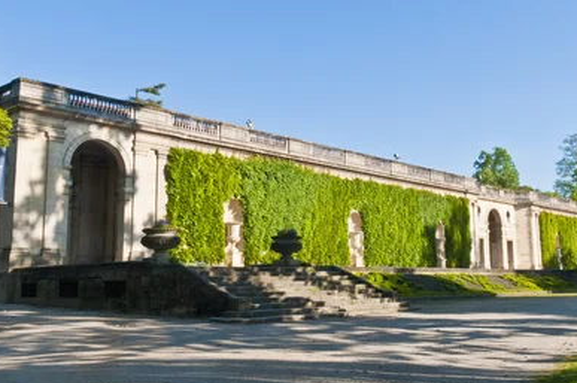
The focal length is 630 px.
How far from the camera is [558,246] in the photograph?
57.1m

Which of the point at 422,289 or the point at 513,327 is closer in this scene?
the point at 513,327

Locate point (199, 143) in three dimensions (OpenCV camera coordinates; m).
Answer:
(-4.21, -2.27, 30.12)

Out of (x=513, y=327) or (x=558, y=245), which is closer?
(x=513, y=327)

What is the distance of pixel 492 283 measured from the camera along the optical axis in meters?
35.0

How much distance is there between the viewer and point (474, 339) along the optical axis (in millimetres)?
12257

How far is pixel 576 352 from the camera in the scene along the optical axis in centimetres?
1020

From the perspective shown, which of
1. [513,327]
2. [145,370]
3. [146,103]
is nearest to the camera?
[145,370]

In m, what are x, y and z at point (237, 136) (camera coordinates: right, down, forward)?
(-2.50, -2.75, 31.48)

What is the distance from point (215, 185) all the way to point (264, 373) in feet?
72.9

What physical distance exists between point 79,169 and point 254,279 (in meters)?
14.4

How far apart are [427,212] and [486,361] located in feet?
113

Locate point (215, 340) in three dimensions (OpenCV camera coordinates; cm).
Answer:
(-132, 270, 1170)

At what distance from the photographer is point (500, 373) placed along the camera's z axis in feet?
28.4

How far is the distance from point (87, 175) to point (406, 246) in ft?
68.5

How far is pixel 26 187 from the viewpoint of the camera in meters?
24.6

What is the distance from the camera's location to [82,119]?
2636cm

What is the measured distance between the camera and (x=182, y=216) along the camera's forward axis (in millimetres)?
28953

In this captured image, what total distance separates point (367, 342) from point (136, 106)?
19643mm

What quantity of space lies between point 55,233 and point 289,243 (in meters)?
9.76

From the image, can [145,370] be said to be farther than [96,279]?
No

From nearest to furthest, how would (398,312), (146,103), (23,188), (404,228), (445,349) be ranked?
(445,349) < (398,312) < (23,188) < (146,103) < (404,228)

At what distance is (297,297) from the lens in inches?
706
